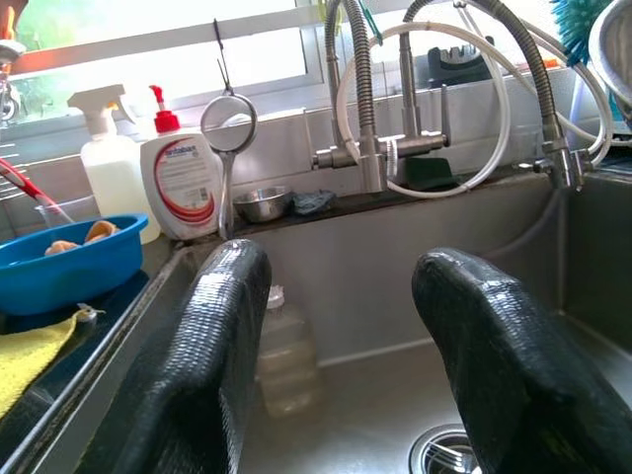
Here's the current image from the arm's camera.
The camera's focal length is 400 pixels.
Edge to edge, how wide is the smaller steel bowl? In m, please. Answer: 0.074 metres.
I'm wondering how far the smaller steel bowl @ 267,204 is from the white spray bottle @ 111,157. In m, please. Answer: 0.199 metres.
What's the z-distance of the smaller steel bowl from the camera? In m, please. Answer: 0.511 metres.
